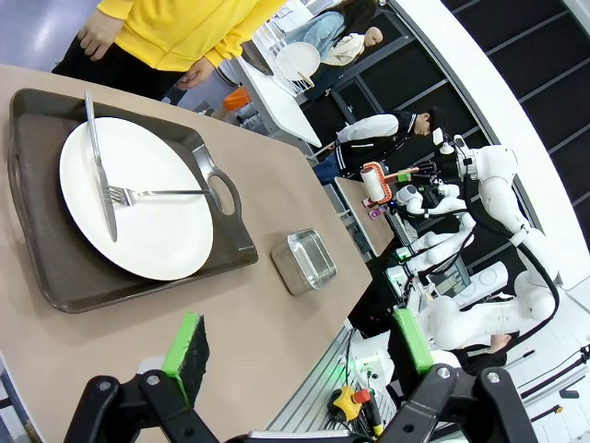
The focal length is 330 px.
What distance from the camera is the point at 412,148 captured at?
4.18 m

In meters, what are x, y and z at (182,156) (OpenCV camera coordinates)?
(-0.199, -0.125, 0.570)

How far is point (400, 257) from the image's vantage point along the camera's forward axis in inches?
93.75

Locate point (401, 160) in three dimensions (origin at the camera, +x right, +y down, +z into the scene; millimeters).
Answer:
(1437, -889, 4284)

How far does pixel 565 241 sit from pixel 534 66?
7.292ft

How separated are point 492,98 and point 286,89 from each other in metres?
3.10

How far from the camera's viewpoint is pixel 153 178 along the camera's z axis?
1.520ft

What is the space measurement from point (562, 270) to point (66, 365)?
480.2 centimetres

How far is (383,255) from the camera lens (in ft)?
7.70

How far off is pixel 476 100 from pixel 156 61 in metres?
3.94

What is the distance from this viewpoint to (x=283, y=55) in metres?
1.67

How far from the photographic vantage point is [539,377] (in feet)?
7.38

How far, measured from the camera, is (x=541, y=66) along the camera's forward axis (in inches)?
118.28

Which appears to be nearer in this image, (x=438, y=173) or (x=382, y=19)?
(x=438, y=173)

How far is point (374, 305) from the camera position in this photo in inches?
81.13

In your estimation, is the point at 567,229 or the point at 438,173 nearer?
the point at 438,173

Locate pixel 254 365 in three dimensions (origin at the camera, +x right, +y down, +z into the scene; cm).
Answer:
(-5.8, 20.4, 46.5)

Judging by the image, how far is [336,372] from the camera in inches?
37.75

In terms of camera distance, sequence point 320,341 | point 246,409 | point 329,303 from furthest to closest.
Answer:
point 329,303, point 320,341, point 246,409

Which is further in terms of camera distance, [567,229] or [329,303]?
[567,229]

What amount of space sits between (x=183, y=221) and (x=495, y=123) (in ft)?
13.66

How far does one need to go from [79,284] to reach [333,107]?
14.829 ft

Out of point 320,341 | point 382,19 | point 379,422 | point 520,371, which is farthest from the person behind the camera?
point 382,19
